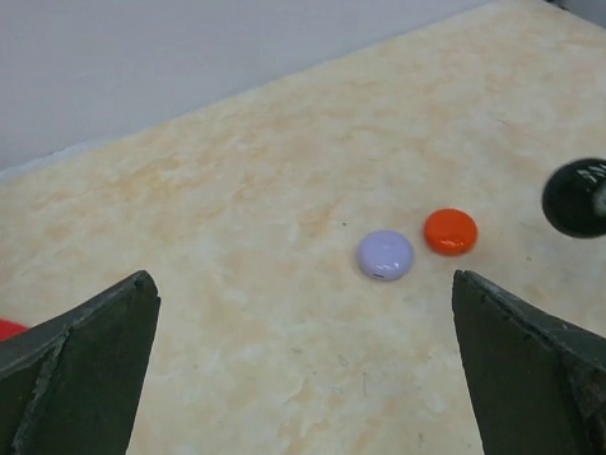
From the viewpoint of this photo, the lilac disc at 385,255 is 43.9 centimetres away.
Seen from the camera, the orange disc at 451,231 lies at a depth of 45.2 centimetres.
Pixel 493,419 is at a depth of 11.6 centimetres.
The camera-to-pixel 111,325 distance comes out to 11.4 centimetres.
